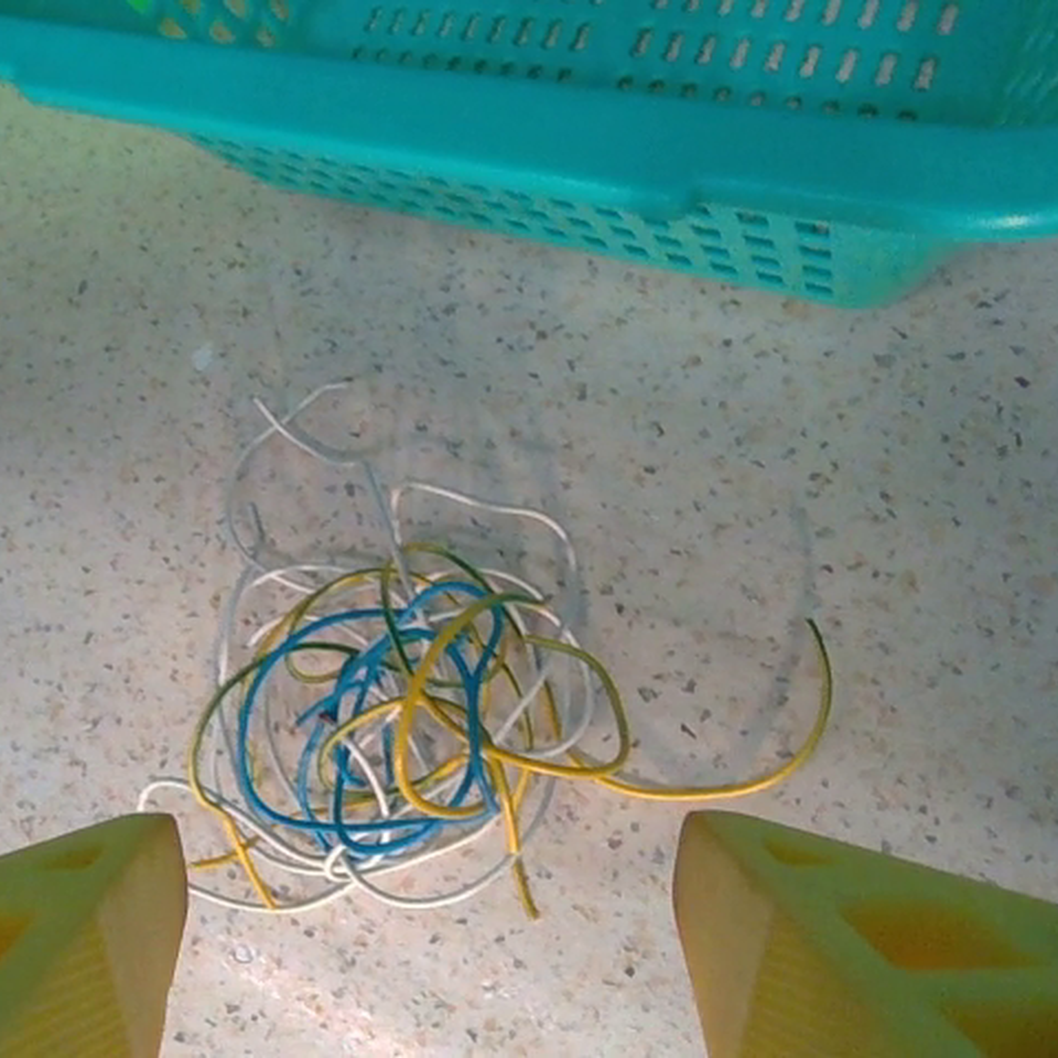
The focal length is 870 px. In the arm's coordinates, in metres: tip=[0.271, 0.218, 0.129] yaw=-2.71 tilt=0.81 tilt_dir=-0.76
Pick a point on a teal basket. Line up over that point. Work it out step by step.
Teal basket: at (812, 148)
Going straight down, the gripper lands at: (608, 817)
Gap right in the image: about 0.049 m
Gap up in the image: about 0.084 m
Image right, in the arm's axes = (cos(yaw), sin(yaw)) = (cos(-2.71), sin(-2.71)) = (-0.908, -0.418)
Image up, in the arm's axes = (-sin(yaw), cos(yaw)) = (0.418, -0.908)
Move = gap right * image right + gap up * image up = 0.049 * (-0.908, -0.418) + 0.084 * (0.418, -0.908) = (-0.009, -0.097) m
Goal = tip + move = (0.271, 0.218) + (-0.009, -0.097) = (0.262, 0.121) m
Length of the move = sqrt((-0.009)^2 + (-0.097)^2) = 0.097 m
Lined up to begin with (within 0.02 m)? 0.097 >= 0.02, so no
